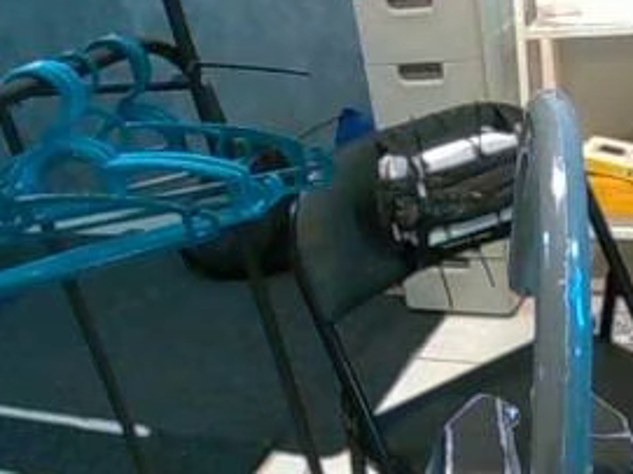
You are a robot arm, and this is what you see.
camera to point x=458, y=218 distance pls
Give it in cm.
roughly 107.6 cm
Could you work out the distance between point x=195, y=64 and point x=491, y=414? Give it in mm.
roughly 920 mm
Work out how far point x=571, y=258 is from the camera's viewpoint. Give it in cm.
roughly 7.3 cm
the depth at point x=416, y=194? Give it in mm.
roughly 1068 mm
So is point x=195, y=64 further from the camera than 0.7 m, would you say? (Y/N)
Y
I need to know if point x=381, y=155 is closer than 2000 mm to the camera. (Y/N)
Y
